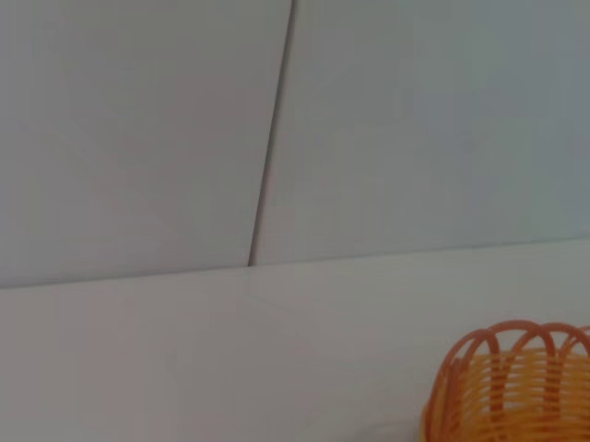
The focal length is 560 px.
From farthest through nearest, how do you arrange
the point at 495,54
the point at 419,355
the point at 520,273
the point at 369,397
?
the point at 520,273 → the point at 495,54 → the point at 419,355 → the point at 369,397

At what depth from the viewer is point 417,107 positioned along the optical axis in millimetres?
363

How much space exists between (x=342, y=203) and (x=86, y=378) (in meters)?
0.19

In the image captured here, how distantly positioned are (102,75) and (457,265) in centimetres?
28.6

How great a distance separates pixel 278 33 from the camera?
300 mm

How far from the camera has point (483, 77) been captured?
1.226 ft

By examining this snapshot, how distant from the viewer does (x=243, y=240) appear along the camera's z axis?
358 millimetres

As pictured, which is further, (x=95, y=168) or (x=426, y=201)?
(x=426, y=201)

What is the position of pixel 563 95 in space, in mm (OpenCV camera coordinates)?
(201, -94, 414)

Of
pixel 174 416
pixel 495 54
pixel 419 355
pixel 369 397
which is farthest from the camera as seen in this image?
pixel 495 54

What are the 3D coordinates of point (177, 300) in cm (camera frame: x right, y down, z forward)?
(-6.4, 4.5, 32.6)

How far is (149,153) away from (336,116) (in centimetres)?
11.3

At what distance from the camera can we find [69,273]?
12.59 inches

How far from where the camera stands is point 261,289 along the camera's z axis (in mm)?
351

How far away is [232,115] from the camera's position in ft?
1.02

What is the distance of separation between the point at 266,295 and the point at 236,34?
0.15m

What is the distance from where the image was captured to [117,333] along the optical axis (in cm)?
29.2

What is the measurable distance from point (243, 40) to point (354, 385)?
0.614ft

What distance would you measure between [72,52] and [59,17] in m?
0.02

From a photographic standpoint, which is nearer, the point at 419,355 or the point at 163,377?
the point at 163,377

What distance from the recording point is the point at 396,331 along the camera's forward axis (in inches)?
13.20

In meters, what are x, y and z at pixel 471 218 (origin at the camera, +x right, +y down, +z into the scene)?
(0.142, -0.004, 0.440)

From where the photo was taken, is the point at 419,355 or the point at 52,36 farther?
the point at 419,355
